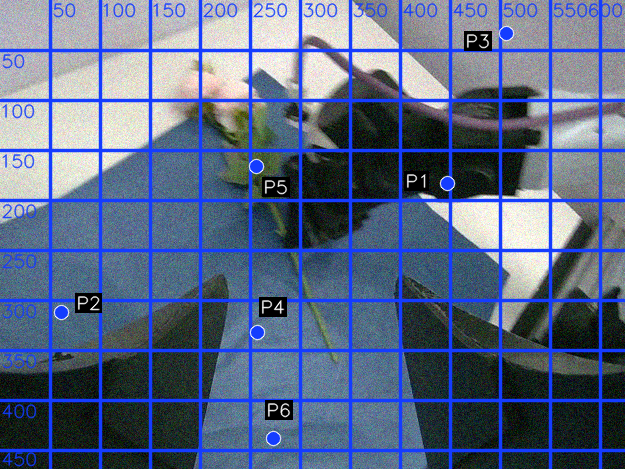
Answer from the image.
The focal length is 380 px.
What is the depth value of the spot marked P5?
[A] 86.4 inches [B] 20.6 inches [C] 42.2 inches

B

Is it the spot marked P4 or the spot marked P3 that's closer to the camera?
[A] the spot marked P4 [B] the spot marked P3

A

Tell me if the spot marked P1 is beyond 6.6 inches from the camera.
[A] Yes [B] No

A

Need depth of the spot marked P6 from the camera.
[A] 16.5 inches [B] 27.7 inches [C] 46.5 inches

A

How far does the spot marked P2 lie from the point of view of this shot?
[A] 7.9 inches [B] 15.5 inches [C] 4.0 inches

B

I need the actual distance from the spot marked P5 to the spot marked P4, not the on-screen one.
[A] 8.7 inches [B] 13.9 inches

A

